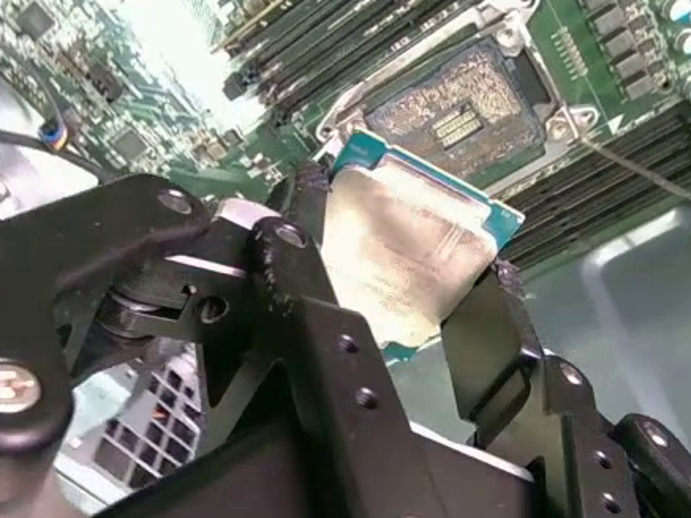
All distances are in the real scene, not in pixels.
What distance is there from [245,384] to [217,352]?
0.014 metres

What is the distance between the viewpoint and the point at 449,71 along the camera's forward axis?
0.821ft

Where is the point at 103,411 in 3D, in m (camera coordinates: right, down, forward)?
(-0.097, 0.061, 0.251)

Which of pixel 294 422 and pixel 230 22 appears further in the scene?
pixel 230 22

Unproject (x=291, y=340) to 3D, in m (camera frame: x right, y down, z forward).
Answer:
(-0.007, 0.011, 0.085)

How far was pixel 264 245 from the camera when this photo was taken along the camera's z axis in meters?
0.107

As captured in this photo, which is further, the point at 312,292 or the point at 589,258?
the point at 589,258

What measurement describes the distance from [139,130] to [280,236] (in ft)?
0.610

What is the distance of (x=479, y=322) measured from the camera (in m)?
0.142

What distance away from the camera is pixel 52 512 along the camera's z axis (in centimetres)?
6.1

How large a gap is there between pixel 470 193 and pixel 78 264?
0.286 feet

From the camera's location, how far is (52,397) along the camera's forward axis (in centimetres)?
6.2

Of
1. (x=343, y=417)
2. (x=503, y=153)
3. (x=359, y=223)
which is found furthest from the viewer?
(x=503, y=153)

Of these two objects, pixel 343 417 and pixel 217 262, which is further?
pixel 217 262

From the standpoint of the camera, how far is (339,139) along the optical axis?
10.54 inches

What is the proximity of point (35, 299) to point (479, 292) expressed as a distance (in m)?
0.101

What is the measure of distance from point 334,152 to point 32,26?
129mm

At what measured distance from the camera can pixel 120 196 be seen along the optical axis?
0.098 m

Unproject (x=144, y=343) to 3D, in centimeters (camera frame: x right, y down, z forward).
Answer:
(-3.1, 1.3, 9.8)

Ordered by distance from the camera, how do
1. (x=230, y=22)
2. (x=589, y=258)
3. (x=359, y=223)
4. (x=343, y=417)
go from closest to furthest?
(x=343, y=417)
(x=359, y=223)
(x=230, y=22)
(x=589, y=258)

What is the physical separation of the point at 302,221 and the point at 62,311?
0.055 m

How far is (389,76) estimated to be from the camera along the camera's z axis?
0.835ft

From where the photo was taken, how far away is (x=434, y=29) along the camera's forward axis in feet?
0.802
